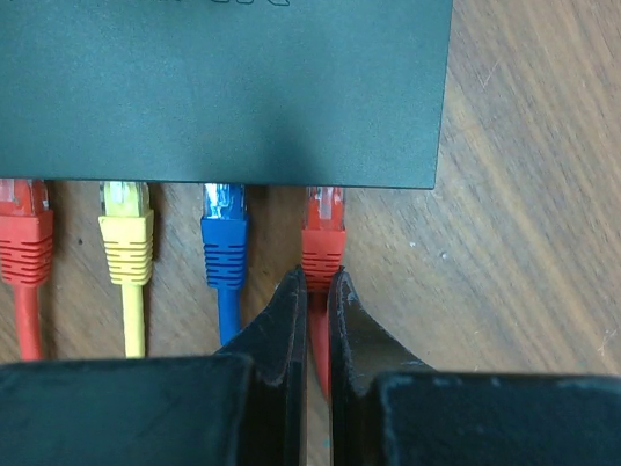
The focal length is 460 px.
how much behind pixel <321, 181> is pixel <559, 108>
2.2cm
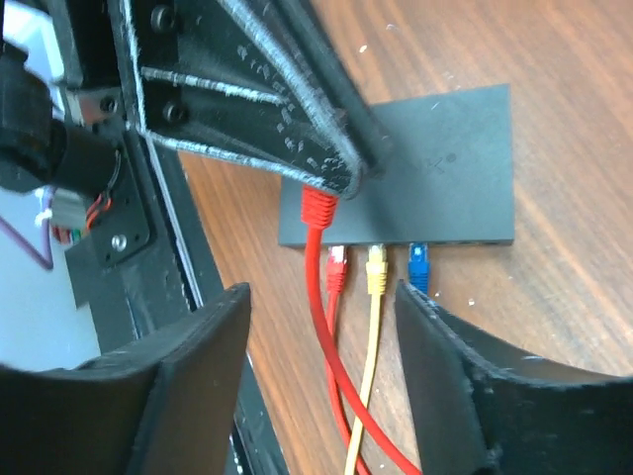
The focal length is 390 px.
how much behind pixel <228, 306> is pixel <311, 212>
2.7cm
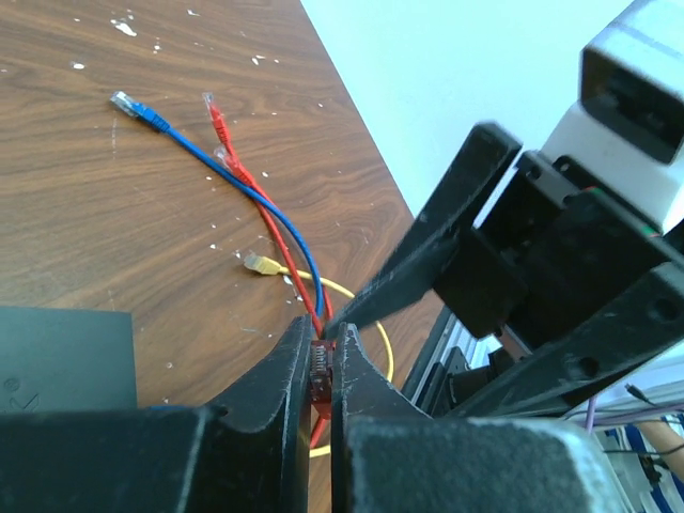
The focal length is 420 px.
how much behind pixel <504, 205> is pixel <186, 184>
14.7cm
